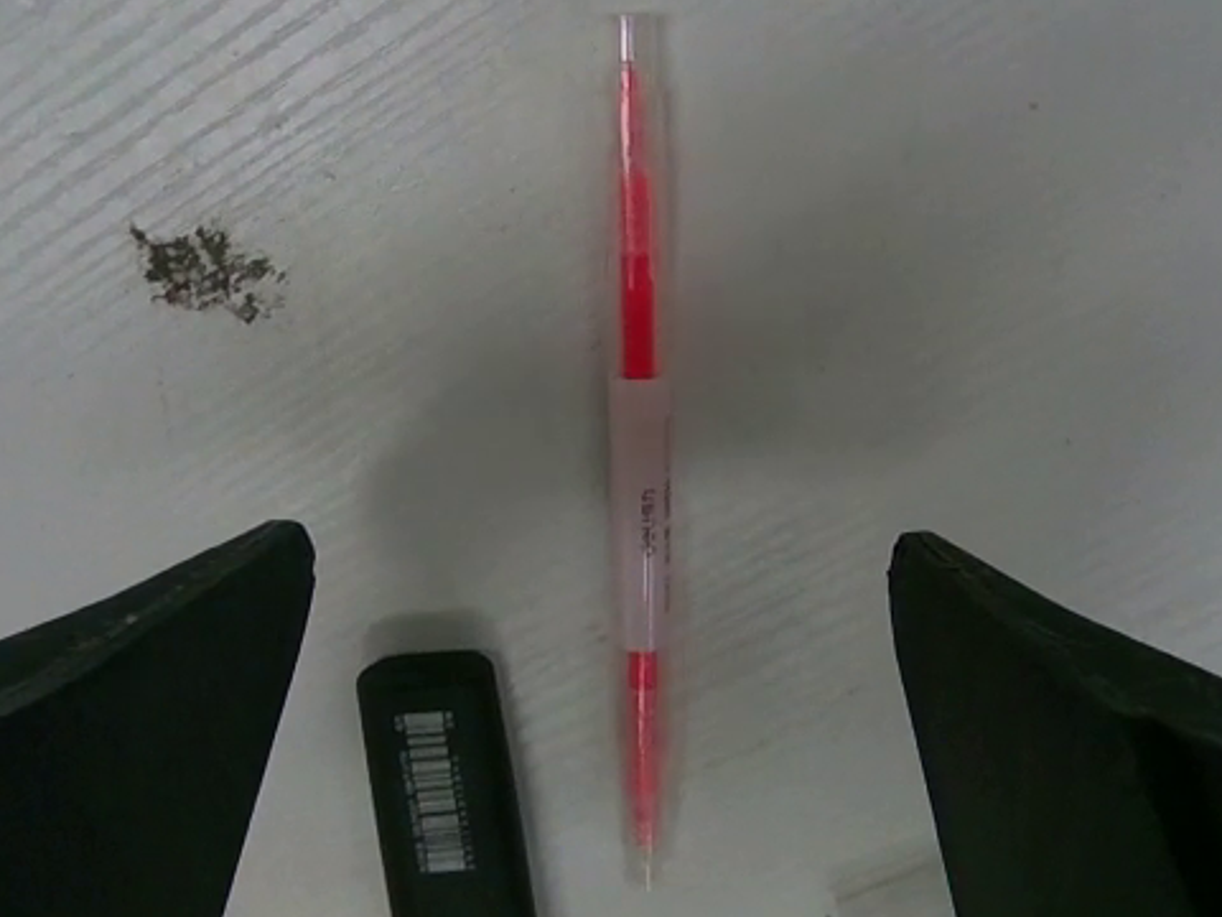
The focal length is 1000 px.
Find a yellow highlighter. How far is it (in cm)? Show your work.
Position in the image: (428, 709)
Endpoints: (384, 856), (522, 834)
Size in the image = √((522 - 384)² + (856 - 834)²) = 140 px
Actual size ≈ 2.5 cm
Depth = focal length × actual size / size in the image = 1000 × 2.5 / 140 = 17.9 cm
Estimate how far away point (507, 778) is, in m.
0.18
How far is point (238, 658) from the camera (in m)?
0.12
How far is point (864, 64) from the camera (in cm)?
14.5
